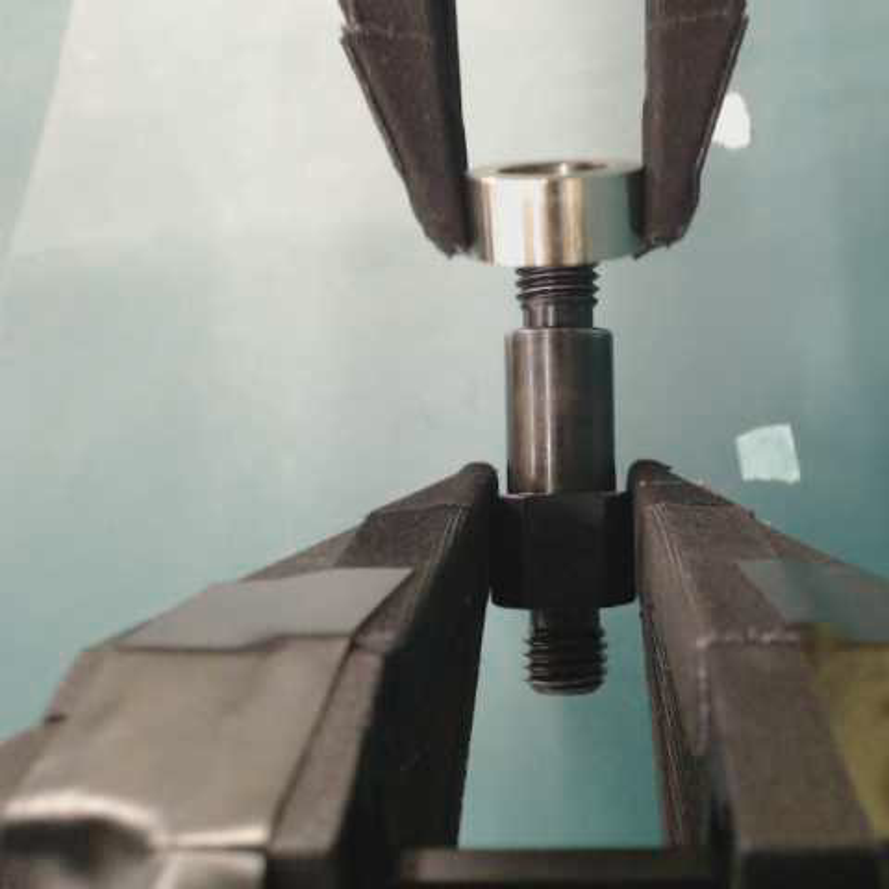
The estimated length of the washer is 0.02 metres.
The true width of the washer is 0.01 metres.
The direct distance between the shaft at [560, 397] and the washer at [552, 212] works out to 0.02 metres.
